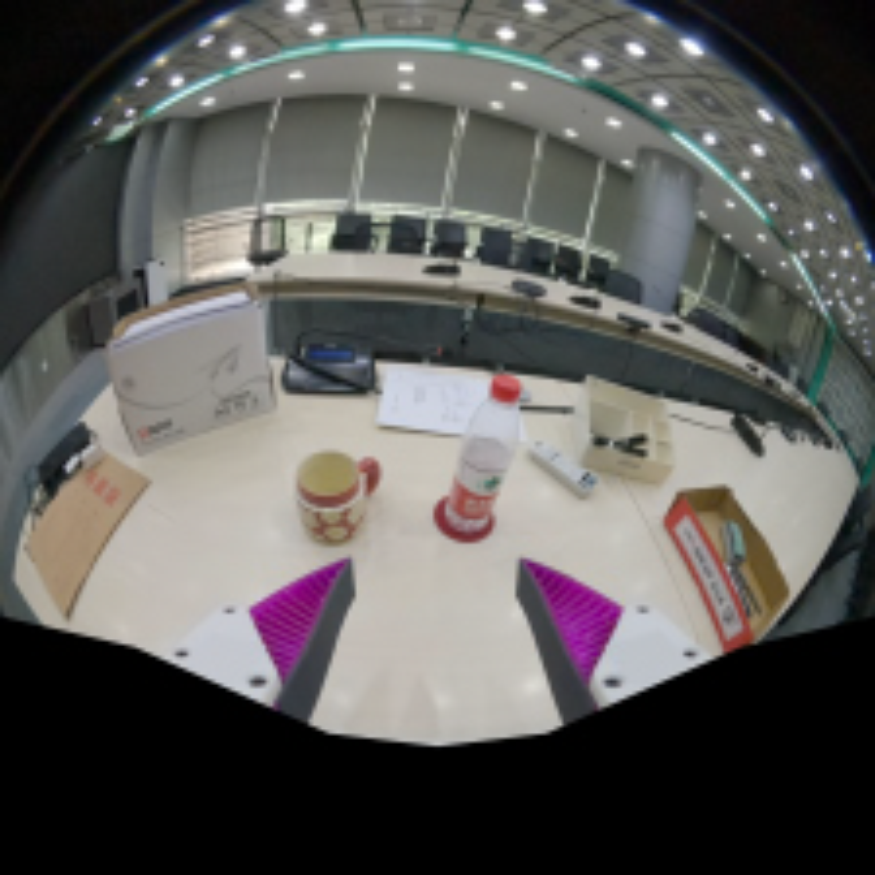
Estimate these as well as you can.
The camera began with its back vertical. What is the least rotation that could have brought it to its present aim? 38 degrees
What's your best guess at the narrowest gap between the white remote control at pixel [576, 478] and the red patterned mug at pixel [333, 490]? 11.1 inches
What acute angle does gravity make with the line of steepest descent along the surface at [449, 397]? 87 degrees
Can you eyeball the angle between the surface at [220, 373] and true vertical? 1 degree
